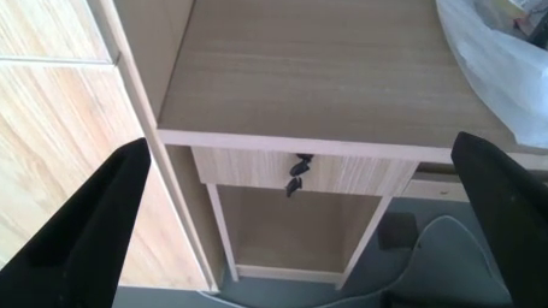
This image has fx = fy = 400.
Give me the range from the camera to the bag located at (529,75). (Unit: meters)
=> Roughly 0.400 meters
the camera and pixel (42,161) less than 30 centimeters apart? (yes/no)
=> No
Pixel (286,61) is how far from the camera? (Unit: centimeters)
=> Roughly 52.6 centimeters
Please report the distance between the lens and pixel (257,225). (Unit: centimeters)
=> Roughly 102.2 centimeters
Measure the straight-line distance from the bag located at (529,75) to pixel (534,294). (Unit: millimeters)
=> Roughly 378 millimeters
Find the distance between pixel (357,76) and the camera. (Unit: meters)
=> Roughly 0.513 meters
